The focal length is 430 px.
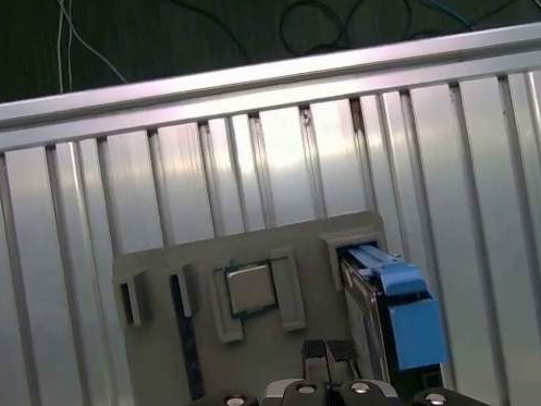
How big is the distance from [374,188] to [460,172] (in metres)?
0.07

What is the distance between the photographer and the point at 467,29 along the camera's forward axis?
1155 millimetres

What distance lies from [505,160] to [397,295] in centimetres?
21.5

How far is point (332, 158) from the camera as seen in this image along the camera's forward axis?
336 millimetres

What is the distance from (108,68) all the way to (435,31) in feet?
3.00

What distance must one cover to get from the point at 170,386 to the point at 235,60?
1005 mm

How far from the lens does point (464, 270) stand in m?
0.33

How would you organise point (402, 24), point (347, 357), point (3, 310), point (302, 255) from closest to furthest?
1. point (347, 357)
2. point (302, 255)
3. point (3, 310)
4. point (402, 24)

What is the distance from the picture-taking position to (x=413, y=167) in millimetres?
336

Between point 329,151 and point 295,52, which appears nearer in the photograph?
point 329,151

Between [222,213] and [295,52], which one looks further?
[295,52]

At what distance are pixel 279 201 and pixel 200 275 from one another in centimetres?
8.1

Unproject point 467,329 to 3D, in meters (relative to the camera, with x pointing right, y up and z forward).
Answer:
(0.155, -0.099, 0.330)

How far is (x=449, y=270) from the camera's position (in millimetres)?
331

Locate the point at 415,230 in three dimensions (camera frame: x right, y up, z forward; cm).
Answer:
(11.3, -2.1, 33.2)

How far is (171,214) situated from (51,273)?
0.10m

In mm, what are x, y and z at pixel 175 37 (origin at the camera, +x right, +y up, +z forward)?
(-260, 456, 1194)

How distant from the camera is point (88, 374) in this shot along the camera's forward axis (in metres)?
0.34

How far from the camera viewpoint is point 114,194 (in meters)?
0.34

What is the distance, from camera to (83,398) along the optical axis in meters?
0.34

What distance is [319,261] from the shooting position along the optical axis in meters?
0.33

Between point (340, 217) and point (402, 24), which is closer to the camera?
point (340, 217)

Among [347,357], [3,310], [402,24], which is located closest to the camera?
[347,357]
